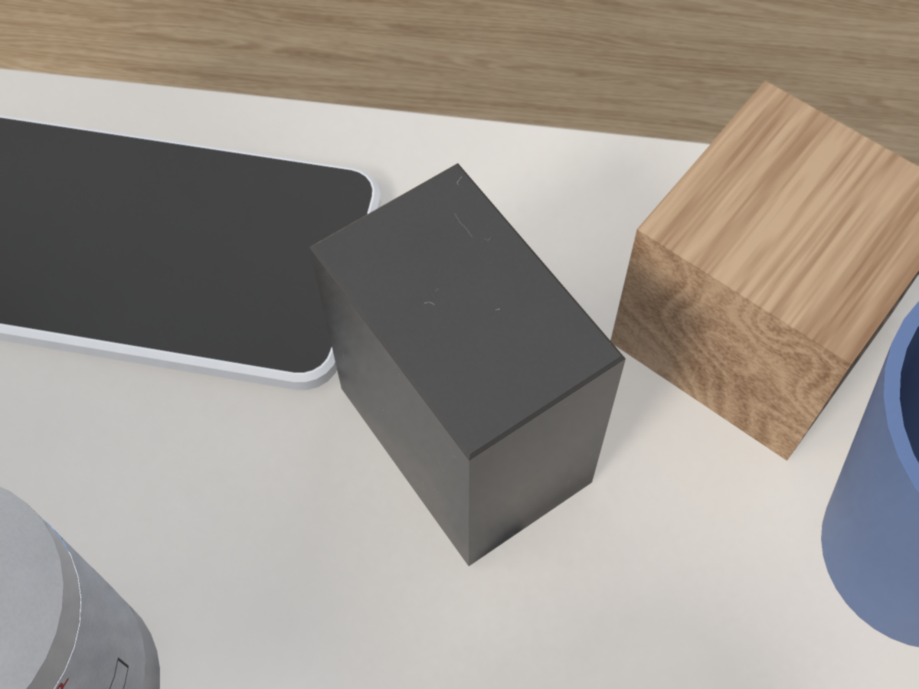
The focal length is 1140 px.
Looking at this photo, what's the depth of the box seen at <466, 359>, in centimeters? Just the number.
23.3
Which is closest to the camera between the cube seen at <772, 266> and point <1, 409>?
cube seen at <772, 266>
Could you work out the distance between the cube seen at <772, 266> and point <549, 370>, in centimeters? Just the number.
6.6
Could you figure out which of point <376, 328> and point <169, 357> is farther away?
point <169, 357>
